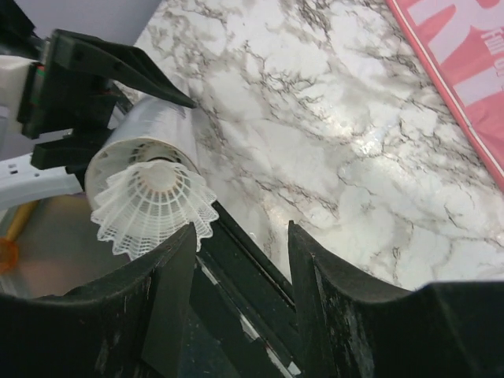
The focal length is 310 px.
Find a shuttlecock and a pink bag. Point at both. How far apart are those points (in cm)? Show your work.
Shuttlecock: at (147, 200), depth ≈ 18.2 cm
Pink bag: at (455, 35), depth ≈ 34.2 cm
Difference in the image plane ≈ 34.0 cm
Depth difference = 34.2 - 18.2 = 16.0 cm
Straight-line distance = √(difference in the image plane² + depth difference²) = √(34.0² + 16.0²) = 37.6 cm
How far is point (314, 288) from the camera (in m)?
0.082
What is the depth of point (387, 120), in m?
0.379
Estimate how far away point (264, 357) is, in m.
0.413
